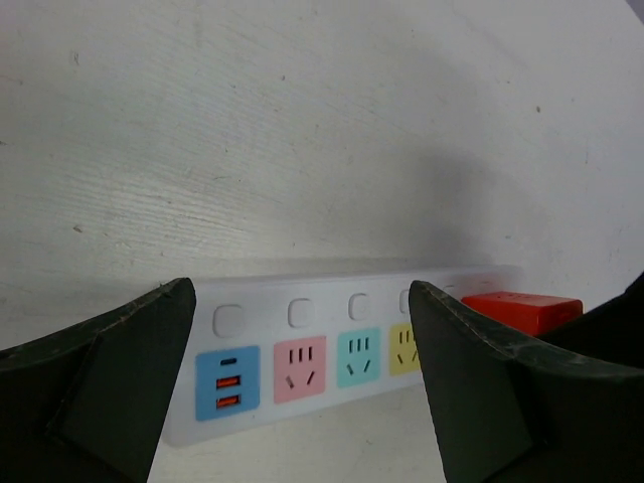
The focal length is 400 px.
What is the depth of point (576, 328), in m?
0.218
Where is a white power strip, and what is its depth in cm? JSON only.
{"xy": [283, 347], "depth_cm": 21.4}
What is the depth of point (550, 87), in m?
0.415
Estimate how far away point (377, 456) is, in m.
0.292
